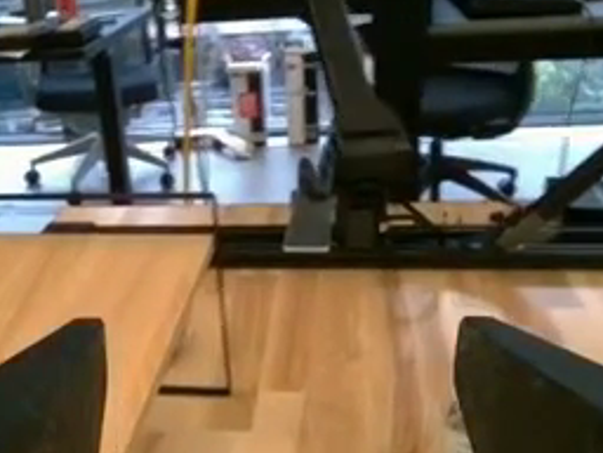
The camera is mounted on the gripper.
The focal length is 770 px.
distant one of the spot at pixel (1, 123), the spot at pixel (31, 208):
The spot at pixel (1, 123).
the spot at pixel (135, 281) depth:
52 cm.
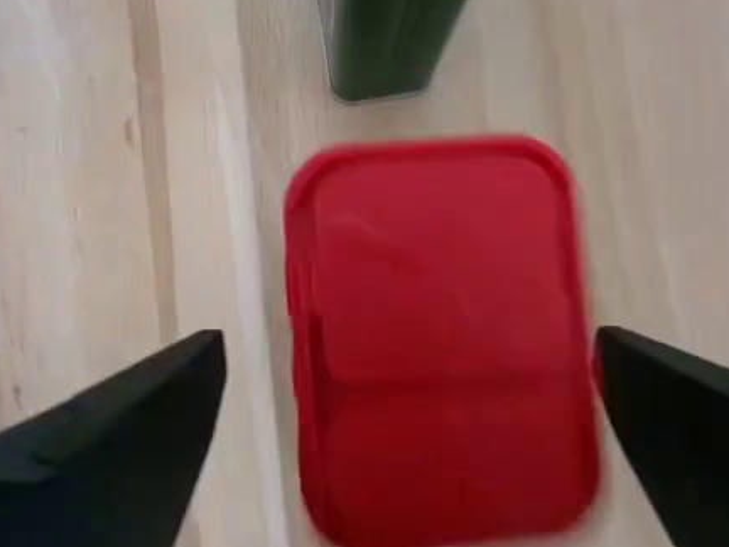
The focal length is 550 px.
distant one of the spot at pixel (61, 458), the red box at (437, 336):
The red box at (437, 336).
the spot at pixel (665, 352) depth:
9 cm.
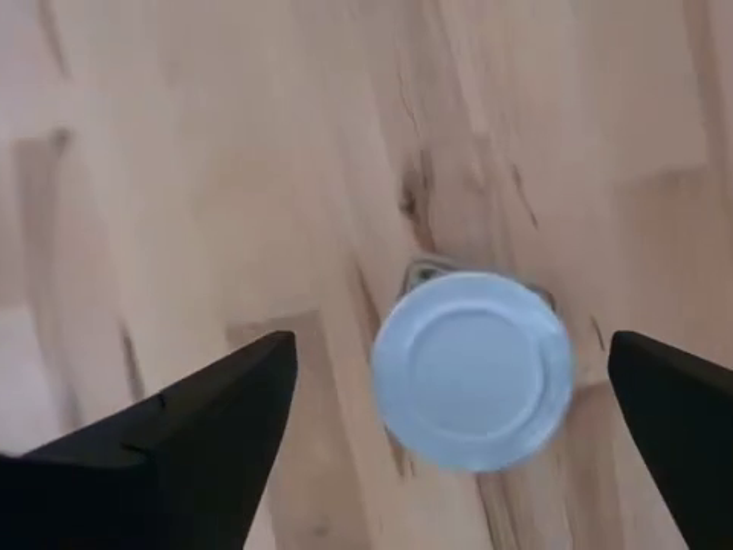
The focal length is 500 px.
distant one of the white lid at (471, 367), the plank tabletop at (156, 184):
The plank tabletop.
the spot at pixel (86, 121) depth:
24 cm.
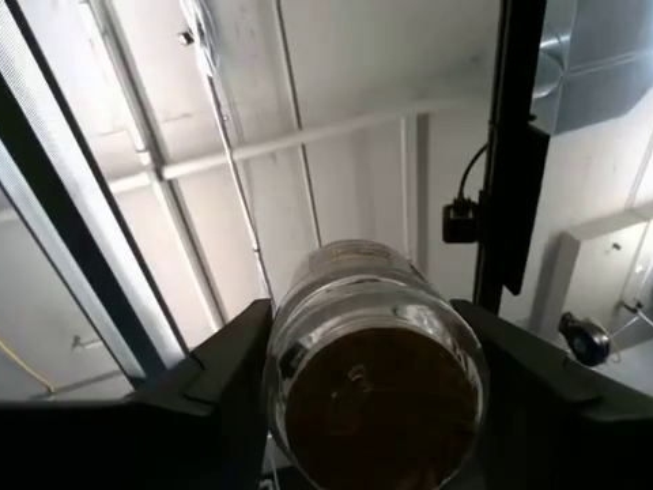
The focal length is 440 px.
distant one of the spot at pixel (551, 376), the spot at pixel (242, 127):
The spot at pixel (242, 127).
the tan-grey round jar at (370, 361) depth:
7 cm.
